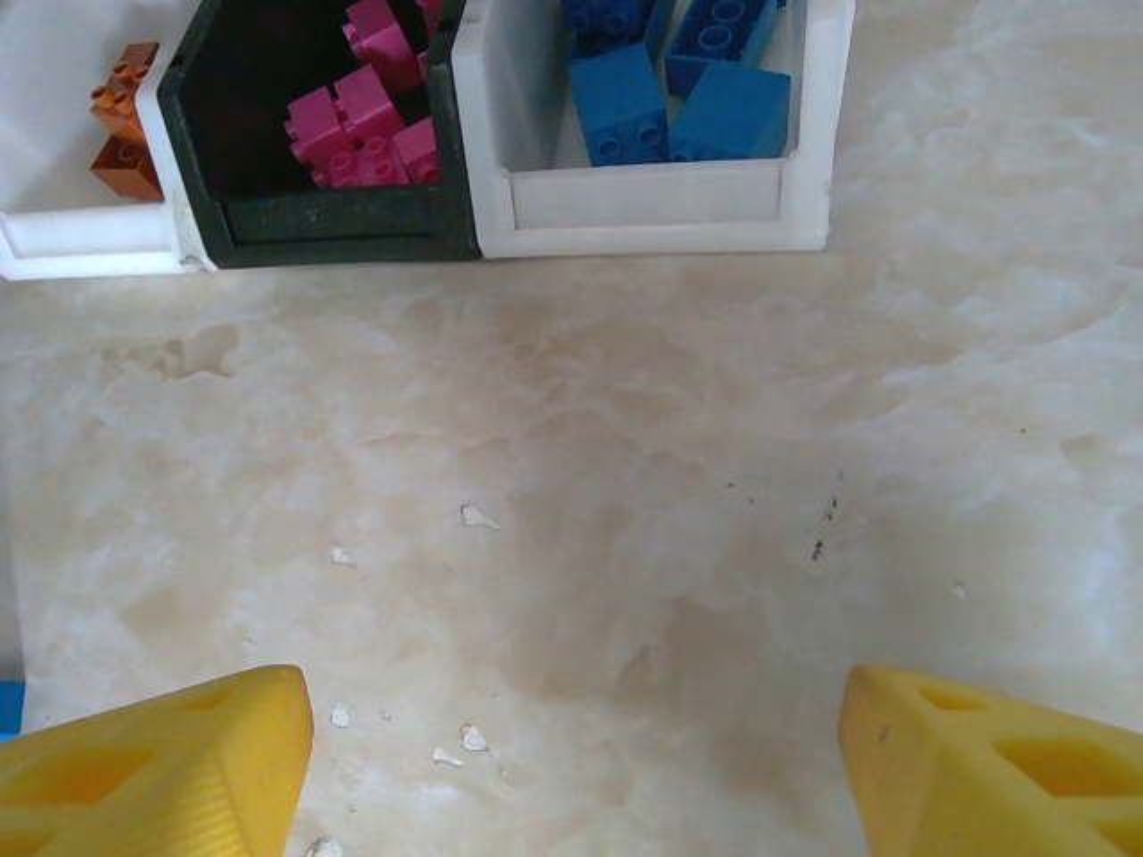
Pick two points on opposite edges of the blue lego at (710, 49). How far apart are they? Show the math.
Actual size ≈ 4.0 cm
Endpoints: (668, 49), (765, 49)
Apparent size = 765 - 668 = 97 px
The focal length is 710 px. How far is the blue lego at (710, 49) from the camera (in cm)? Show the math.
Depth = focal length · actual size / apparent size = 710 · 4.0 / 97 = 29.3 cm
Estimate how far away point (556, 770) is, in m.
0.21
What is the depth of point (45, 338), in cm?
34.1
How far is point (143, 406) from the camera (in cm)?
30.7
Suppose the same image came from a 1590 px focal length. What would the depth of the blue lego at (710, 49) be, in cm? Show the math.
Depth = focal length · actual size / apparent size = 1590 · 4.0 / 97 = 65.6 cm
